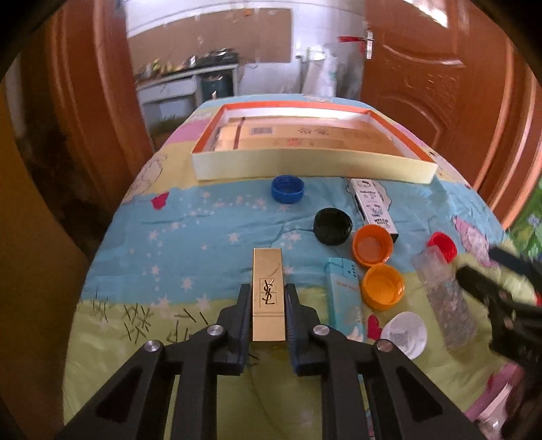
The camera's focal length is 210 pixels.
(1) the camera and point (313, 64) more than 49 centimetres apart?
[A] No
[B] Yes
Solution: B
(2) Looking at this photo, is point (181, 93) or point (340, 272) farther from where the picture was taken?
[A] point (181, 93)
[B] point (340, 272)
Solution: A
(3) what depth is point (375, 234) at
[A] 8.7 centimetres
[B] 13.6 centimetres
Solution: B
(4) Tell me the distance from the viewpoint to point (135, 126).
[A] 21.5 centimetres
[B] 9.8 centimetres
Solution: A
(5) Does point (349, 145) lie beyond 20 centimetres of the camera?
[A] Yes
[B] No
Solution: A
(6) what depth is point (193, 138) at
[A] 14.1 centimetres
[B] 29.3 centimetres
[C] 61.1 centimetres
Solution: B
